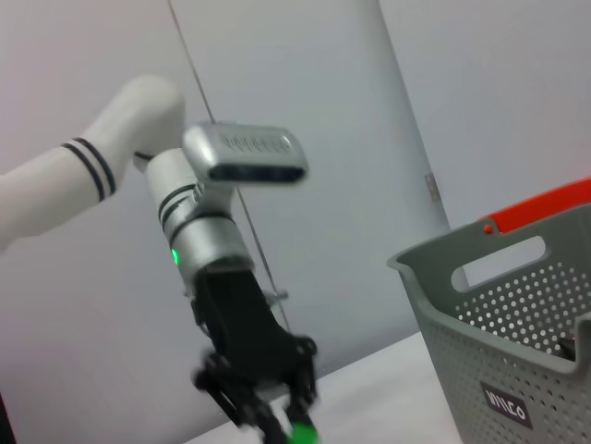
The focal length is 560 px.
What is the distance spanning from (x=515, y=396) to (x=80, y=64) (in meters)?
0.67

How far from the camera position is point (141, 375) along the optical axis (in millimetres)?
804

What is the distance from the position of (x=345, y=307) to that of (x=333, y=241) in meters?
0.11

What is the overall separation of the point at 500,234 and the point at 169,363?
49.5cm

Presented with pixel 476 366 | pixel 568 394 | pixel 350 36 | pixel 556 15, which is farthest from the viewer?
pixel 350 36

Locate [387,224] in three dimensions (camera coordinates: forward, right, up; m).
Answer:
(0.887, 0.136, -0.001)

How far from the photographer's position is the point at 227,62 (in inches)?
31.87

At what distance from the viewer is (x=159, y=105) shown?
0.59 meters

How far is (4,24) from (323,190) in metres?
0.49

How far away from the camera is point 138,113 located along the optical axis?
1.910 ft

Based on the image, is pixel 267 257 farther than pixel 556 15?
Yes

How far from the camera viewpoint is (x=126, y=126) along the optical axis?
57.5cm

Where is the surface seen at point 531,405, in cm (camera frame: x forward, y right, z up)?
(36.2, 14.7, -11.7)

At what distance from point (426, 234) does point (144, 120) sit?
0.50 meters

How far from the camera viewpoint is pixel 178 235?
50.1 cm

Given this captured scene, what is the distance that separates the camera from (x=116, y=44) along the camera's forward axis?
772 mm

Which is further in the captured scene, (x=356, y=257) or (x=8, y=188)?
(x=356, y=257)

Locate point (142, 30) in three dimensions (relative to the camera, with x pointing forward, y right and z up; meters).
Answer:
(0.779, -0.219, 0.266)

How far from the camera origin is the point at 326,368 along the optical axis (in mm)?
875

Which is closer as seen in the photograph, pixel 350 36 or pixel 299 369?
pixel 299 369

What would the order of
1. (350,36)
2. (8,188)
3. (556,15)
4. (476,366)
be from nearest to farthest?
(476,366)
(8,188)
(556,15)
(350,36)

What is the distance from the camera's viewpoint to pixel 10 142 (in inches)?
29.52

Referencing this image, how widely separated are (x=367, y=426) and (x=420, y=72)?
1.662ft
